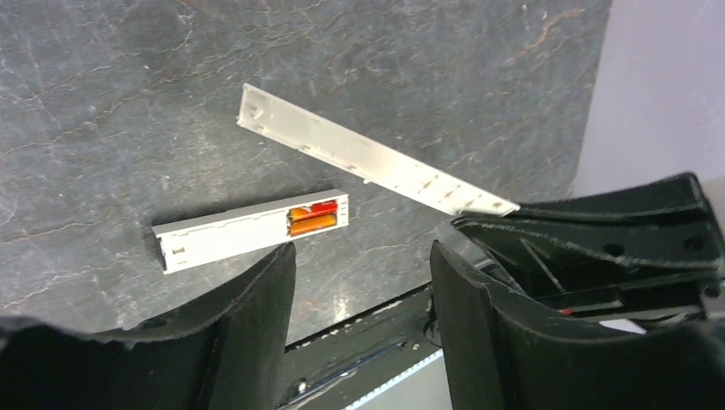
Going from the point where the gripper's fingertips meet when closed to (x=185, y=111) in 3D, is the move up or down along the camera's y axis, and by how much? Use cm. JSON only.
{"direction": "up", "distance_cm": 8.3}

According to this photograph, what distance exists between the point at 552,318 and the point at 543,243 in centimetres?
14.0

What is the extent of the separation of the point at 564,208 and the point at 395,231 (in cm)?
21.5

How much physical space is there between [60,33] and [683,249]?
342 millimetres

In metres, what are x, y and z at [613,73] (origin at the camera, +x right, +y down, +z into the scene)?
(0.401, -0.216, 0.596)

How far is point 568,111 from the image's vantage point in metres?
0.57

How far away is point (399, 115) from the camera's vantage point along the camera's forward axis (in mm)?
361

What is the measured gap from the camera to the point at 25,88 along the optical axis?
0.20 m

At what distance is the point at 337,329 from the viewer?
39.2 cm

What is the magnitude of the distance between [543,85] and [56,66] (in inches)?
20.39

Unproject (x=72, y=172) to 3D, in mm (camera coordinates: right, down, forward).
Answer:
(-177, -20, 218)

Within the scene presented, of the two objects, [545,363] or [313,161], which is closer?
[545,363]

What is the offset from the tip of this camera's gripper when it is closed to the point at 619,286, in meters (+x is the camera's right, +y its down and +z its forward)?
(0.140, 0.025, 0.051)

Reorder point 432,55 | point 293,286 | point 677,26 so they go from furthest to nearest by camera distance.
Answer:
point 677,26
point 432,55
point 293,286

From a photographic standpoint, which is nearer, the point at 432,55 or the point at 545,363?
the point at 545,363

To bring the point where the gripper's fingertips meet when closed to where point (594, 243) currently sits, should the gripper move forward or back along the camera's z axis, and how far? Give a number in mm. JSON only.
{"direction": "forward", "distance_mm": 45}

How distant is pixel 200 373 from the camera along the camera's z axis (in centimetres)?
6.3

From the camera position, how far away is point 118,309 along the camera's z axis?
0.26m

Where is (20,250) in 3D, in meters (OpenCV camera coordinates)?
(-0.204, 0.027, 0.214)

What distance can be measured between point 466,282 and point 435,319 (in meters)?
0.41

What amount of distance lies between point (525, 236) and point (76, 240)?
0.891 feet

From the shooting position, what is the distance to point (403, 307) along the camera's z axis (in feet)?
1.47

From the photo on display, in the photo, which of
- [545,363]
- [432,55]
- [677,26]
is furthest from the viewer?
[677,26]

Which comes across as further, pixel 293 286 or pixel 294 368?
pixel 294 368

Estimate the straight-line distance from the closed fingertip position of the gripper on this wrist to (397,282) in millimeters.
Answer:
293

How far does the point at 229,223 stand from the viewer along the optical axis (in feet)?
0.86

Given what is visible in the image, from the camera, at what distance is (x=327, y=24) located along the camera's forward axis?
0.29 meters
